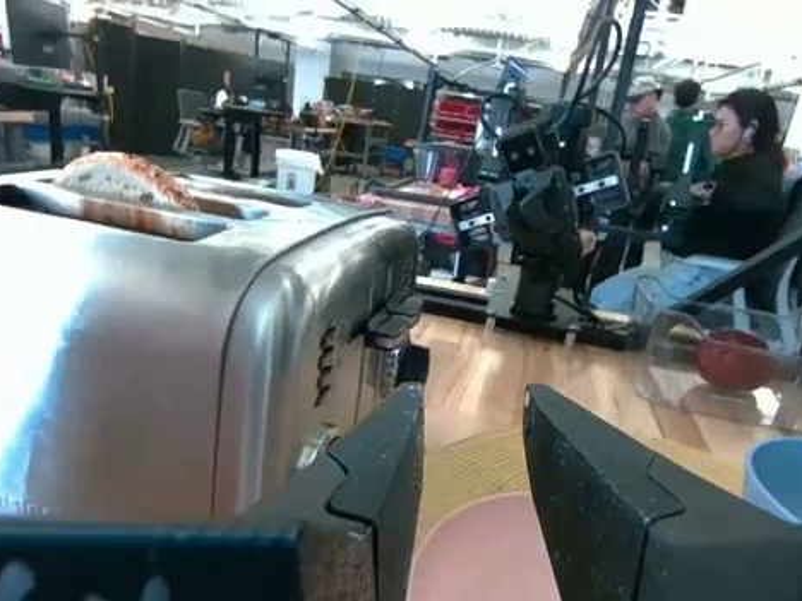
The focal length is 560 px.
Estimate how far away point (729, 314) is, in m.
0.699
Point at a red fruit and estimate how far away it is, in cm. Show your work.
Position in the image: (737, 367)
Endpoints: (696, 360), (775, 360)
Size in the image = 775 - 696 = 79 px
Physical size ~ 8.7 cm
Distance = focal length * physical size / size in the image = 560 * 8.7 / 79 = 61.7 cm
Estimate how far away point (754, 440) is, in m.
0.549
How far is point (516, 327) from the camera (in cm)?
76.6
